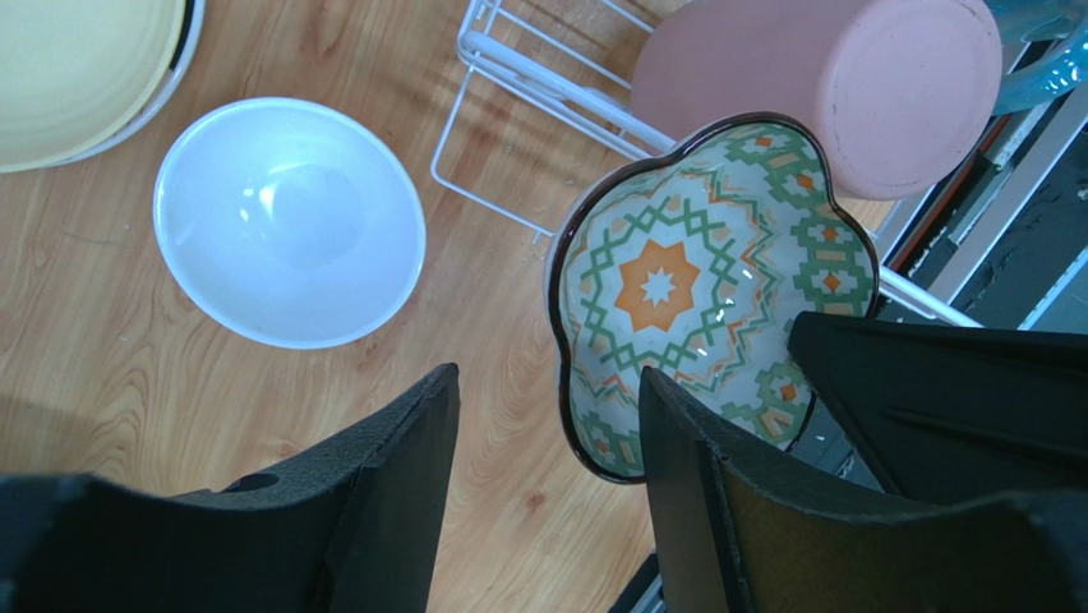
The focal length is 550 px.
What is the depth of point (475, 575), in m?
0.422
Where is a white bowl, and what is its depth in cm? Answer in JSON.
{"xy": [293, 235], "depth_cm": 29.4}
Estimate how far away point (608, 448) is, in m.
0.145
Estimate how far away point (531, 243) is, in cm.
33.3
